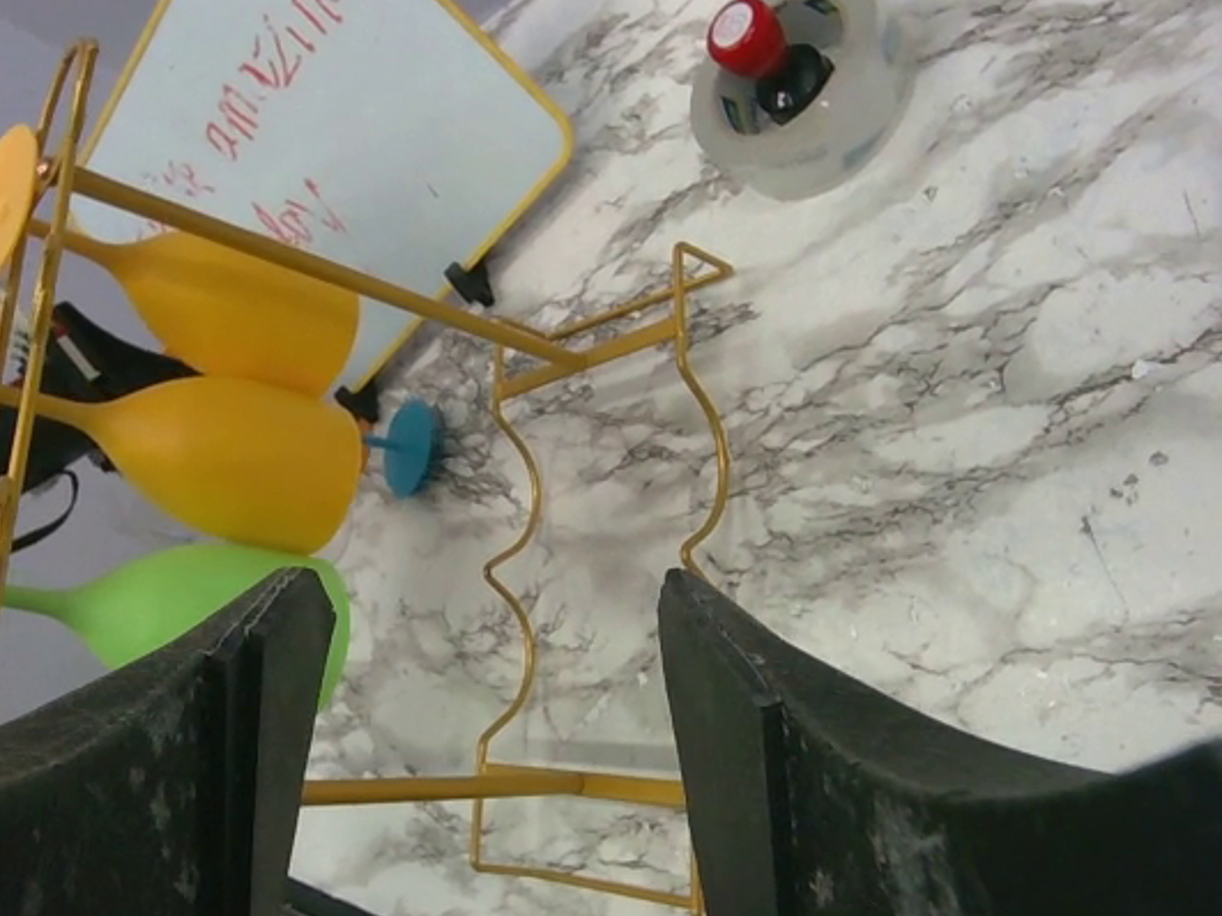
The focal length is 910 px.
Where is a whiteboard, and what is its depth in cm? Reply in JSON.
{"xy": [309, 97], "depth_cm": 62.5}
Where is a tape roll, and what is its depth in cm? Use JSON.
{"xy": [825, 5], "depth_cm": 45.8}
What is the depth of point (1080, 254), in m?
0.38
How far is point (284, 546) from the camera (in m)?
0.43
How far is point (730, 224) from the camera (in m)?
0.52
